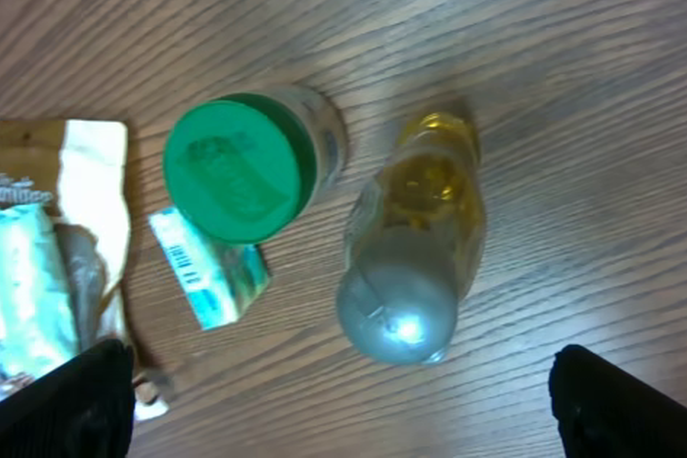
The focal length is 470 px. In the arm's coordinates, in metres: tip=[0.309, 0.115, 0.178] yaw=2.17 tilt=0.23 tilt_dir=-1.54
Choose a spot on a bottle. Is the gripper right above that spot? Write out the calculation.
Bottle: pixel (416, 223)
Spot straight below the gripper: (373, 310)
Gap right in the image ≈ 0.008 m
Gap up in the image ≈ 0.015 m
Image right, in the arm's axes = (cos(yaw), sin(yaw)) = (cos(2.17), sin(2.17)) = (-0.564, 0.826)
Image up, in the arm's axes = (-sin(yaw), cos(yaw)) = (-0.826, -0.564)
Move = gap right × image right + gap up × image up = 0.008 × (-0.564, 0.826) + 0.015 × (-0.826, -0.564) = (-0.017, -0.002) m
Goal = tip + move = (0.309, 0.115) + (-0.017, -0.002) = (0.292, 0.113) m
Distance to move = √((-0.017)² + (-0.002)²) = 0.017 m
Lined up (within 0.02 m)? 0.017 < 0.02, so yes
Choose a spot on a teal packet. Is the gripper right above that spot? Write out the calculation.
Teal packet: pixel (220, 269)
Spot straight below the gripper: (373, 310)
Gap right in the image ≈ -0.108 m
Gap up in the image ≈ -0.061 m, after correcting for the viewing angle (in raw pixels, the point is above the landing spot)
Image right, in the arm's axes = (cos(yaw), sin(yaw)) = (cos(2.17), sin(2.17)) = (-0.564, 0.826)
Image up, in the arm's axes = (-sin(yaw), cos(yaw)) = (-0.826, -0.564)
Move = gap right × image right + gap up × image up = -0.108 × (-0.564, 0.826) + (-0.061) × (-0.826, -0.564) = (0.111, -0.055) m
Goal = tip + move = (0.309, 0.115) + (0.111, -0.055) = (0.420, 0.060) m
Distance to move = √(0.111² + (-0.055)²) = 0.124 m
Lined up (within 0.02 m)? 0.124 ≥ 0.02, so no
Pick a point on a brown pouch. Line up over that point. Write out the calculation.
Brown pouch: pixel (48, 162)
Spot straight below the gripper: (373, 310)
Gap right in the image ≈ -0.238 m
Gap up in the image ≈ -0.010 m, after correcting for the viewing angle (in raw pixels, the point is above the landing spot)
Image right, in the arm's axes = (cos(yaw), sin(yaw)) = (cos(2.17), sin(2.17)) = (-0.564, 0.826)
Image up, in the arm's axes = (-sin(yaw), cos(yaw)) = (-0.826, -0.564)
Move = gap right × image right + gap up × image up = -0.238 × (-0.564, 0.826) + (-0.010) × (-0.826, -0.564) = (0.142, -0.191) m
Goal = tip + move = (0.309, 0.115) + (0.142, -0.191) = (0.451, -0.076) m
Distance to move = √(0.142² + (-0.191)²) = 0.238 m
Lined up before moving (within 0.02 m)? 0.238 ≥ 0.02, so no
